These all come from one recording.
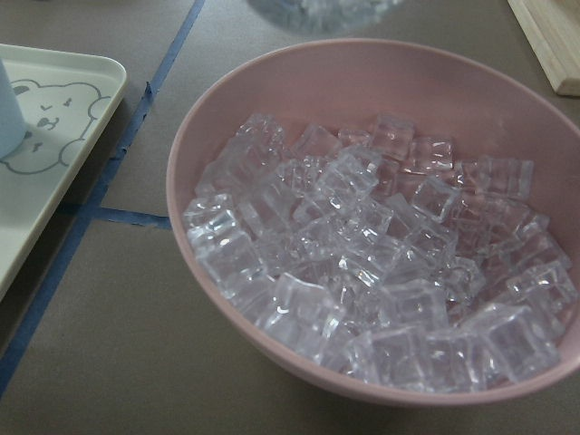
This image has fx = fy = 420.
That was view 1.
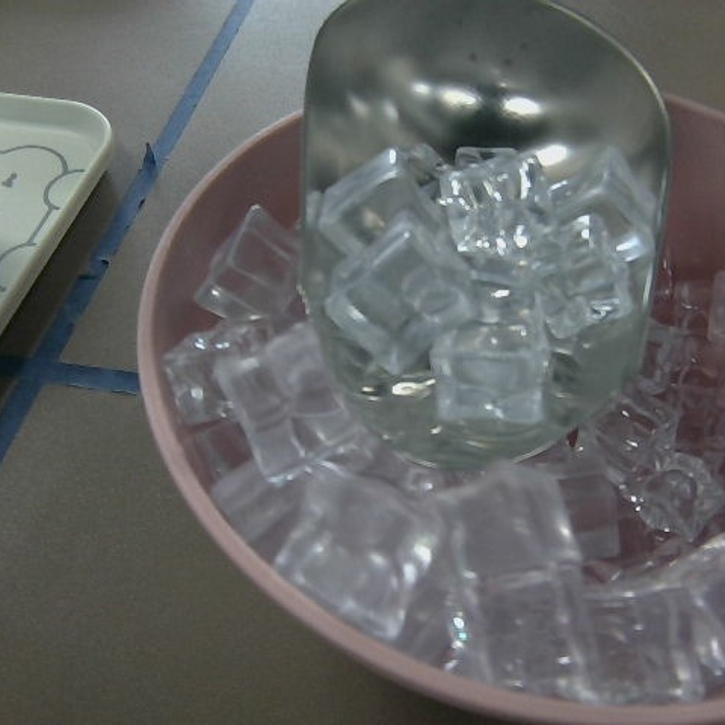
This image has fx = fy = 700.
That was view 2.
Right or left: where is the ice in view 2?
left
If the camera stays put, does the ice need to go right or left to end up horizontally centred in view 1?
left
